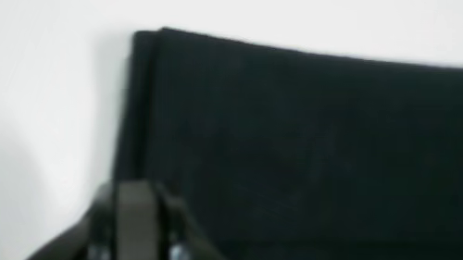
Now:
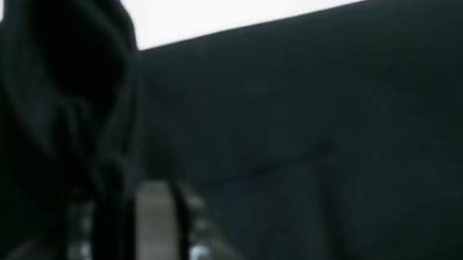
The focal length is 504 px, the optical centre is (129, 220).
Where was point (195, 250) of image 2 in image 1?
on the gripper
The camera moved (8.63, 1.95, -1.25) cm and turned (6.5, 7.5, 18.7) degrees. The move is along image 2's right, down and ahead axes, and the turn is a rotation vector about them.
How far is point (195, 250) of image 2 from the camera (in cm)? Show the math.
Same point in image 1: it moves with the camera, so can't triangulate
Depth: about 9.4 cm
